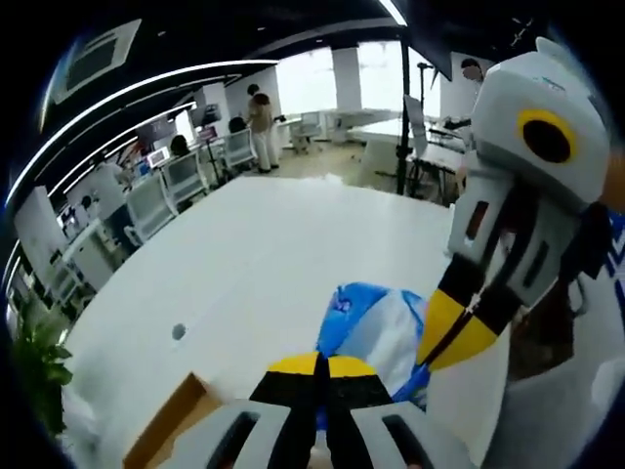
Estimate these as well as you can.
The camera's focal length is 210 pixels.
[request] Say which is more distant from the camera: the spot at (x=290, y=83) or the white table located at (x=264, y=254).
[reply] The spot at (x=290, y=83)
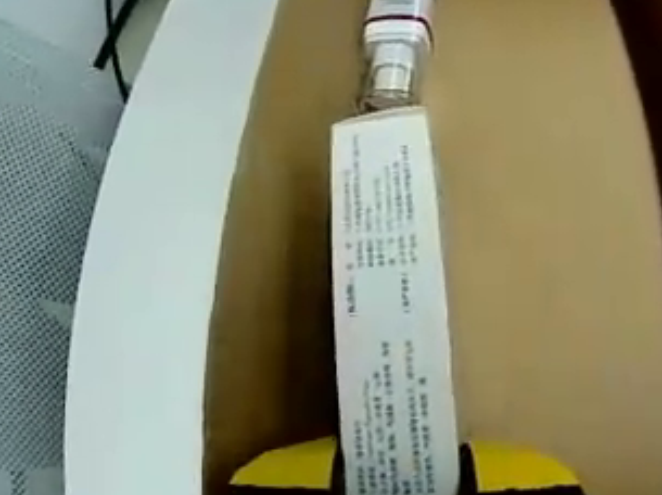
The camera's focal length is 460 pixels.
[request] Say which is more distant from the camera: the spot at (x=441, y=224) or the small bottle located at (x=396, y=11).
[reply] The small bottle located at (x=396, y=11)
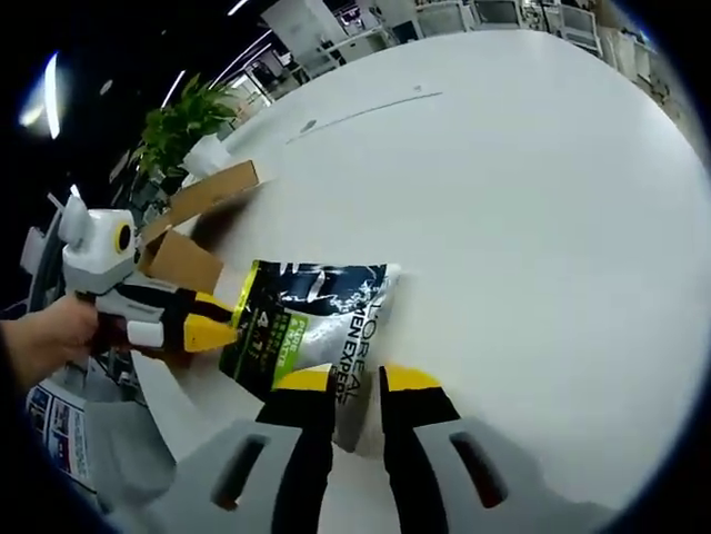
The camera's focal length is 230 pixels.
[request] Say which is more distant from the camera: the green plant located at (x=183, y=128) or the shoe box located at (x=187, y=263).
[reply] The green plant
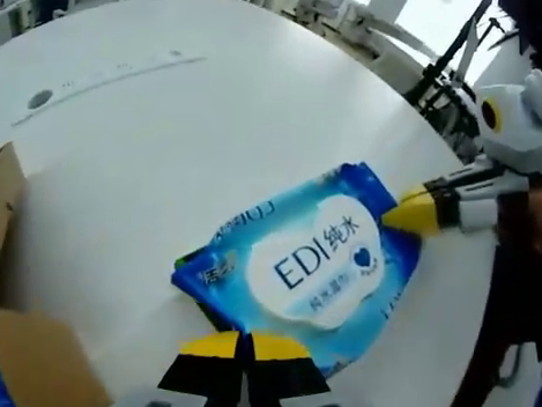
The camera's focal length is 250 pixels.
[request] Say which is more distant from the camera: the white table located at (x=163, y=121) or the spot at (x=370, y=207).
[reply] The white table located at (x=163, y=121)
